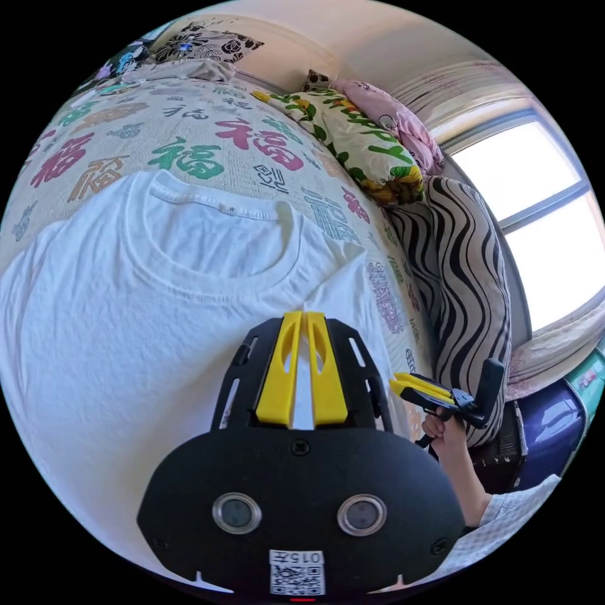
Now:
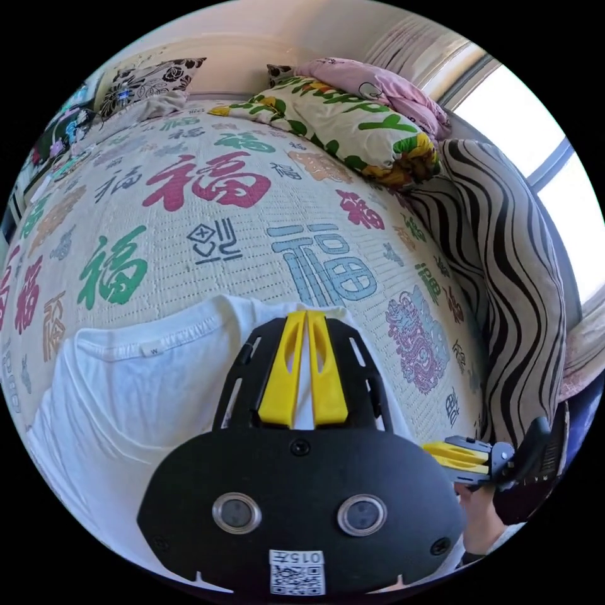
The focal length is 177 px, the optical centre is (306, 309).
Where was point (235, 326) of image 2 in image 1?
[288, 223]
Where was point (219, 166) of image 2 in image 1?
[269, 137]
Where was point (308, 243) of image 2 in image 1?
[325, 206]
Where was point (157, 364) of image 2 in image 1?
[227, 220]
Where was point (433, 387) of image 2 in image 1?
[397, 333]
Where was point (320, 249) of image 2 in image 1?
[331, 212]
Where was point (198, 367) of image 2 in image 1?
[259, 233]
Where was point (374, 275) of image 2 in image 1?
[361, 243]
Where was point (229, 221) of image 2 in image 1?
[280, 172]
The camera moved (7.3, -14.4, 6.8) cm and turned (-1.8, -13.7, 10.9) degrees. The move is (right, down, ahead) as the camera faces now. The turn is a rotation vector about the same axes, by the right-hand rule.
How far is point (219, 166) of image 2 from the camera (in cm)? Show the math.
Same point in image 1: (269, 137)
Lens distortion: too large to triangulate
Estimated depth: about 25.9 cm
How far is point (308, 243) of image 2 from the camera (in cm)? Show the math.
Same point in image 1: (325, 206)
Lens distortion: too large to triangulate
Estimated depth: about 25.7 cm
